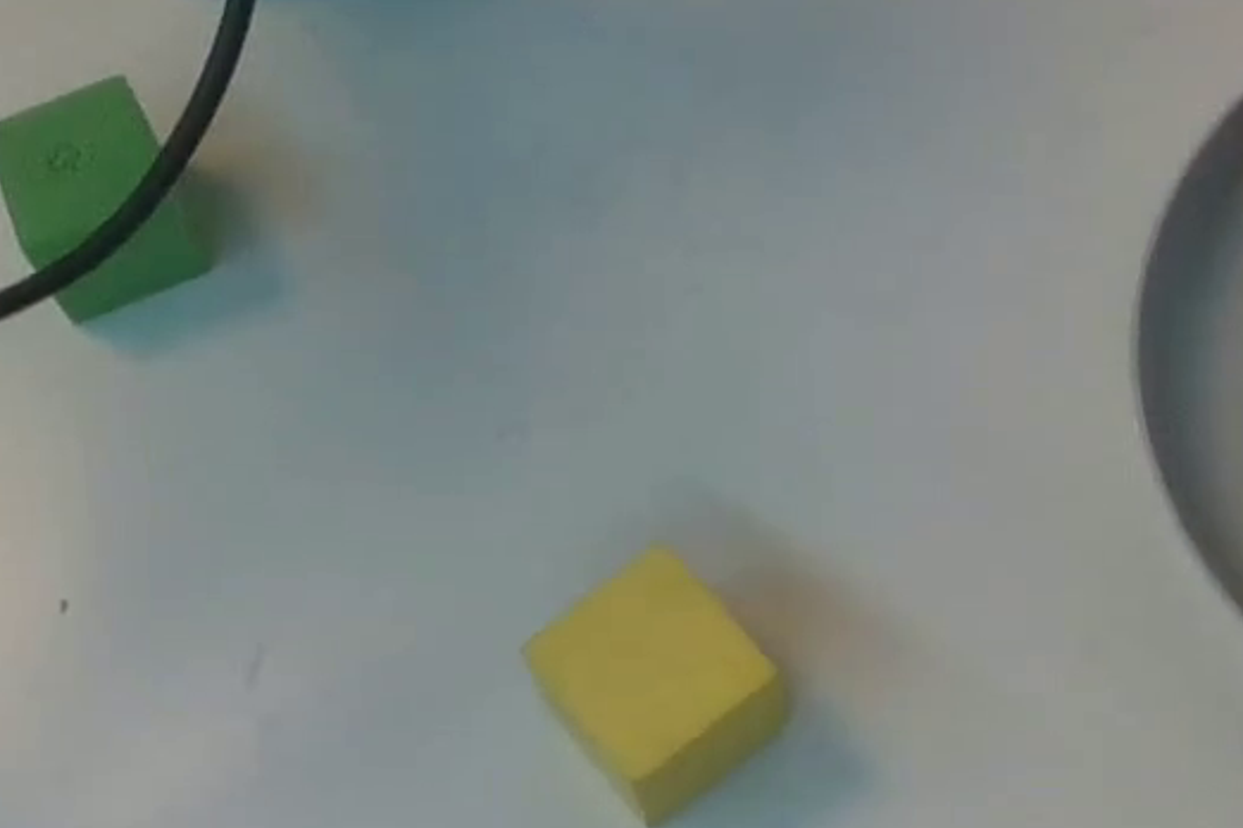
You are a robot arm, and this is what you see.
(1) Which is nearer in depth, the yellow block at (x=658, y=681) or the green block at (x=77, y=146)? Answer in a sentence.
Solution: Checking the yellow block at (x=658, y=681) against the green block at (x=77, y=146), the one with less depth is the yellow block.
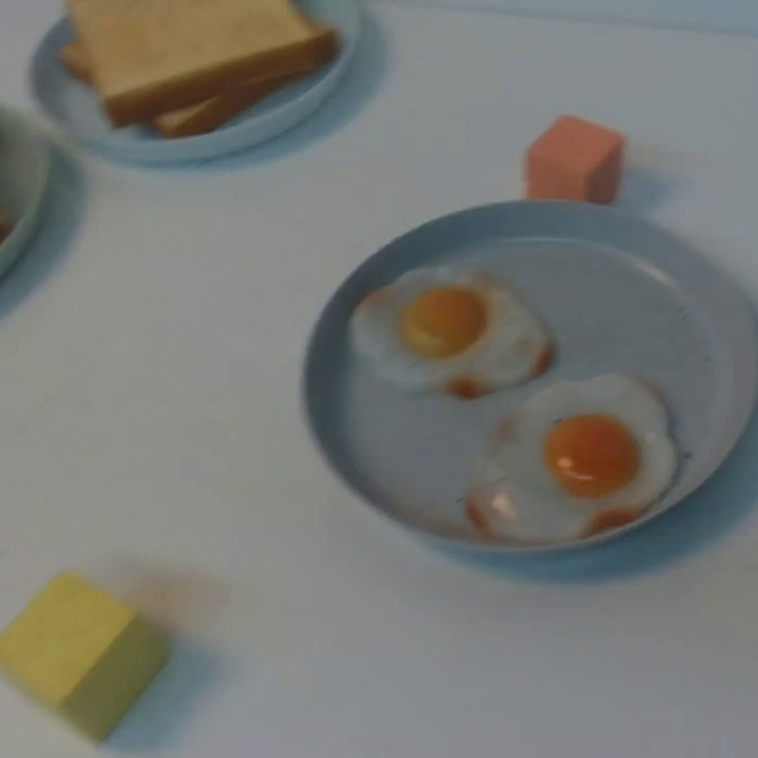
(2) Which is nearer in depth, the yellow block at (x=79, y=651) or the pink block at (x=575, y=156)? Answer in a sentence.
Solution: Checking the yellow block at (x=79, y=651) against the pink block at (x=575, y=156), the one with less depth is the yellow block.
